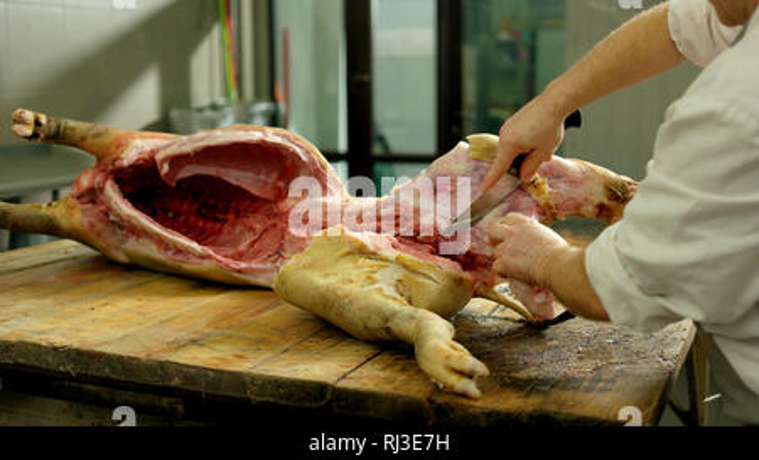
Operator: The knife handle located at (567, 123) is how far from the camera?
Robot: 181cm
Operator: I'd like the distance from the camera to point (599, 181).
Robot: 189cm
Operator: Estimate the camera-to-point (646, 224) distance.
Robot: 138cm
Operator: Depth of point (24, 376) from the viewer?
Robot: 177cm
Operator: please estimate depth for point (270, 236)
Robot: 214cm
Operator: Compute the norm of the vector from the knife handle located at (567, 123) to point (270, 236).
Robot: 58cm
